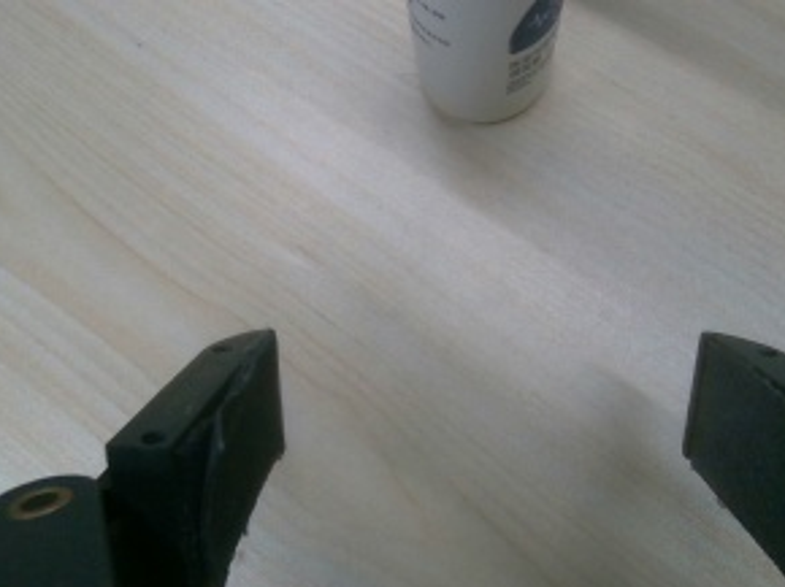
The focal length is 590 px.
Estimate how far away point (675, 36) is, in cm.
13.6
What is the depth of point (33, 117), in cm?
14.4
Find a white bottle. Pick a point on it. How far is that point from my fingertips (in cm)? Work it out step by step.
Where the fingertips would meet: at (475, 358), depth ~ 11.2 cm
White bottle: at (483, 39), depth ~ 10.8 cm
Forward = object depth - fingertip depth = 10.8 - 11.2 = -0.4 cm
Right of the fingertips ~ 0.1 cm
Down from the fingertips ~ -5.9 cm
Straight-line distance = sqrt(forward**2 + right**2 + down**2) = sqrt((-0.4)**2 + 0.1**2 + (-5.9)**2) = 5.9 cm
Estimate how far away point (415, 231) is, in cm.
13.1
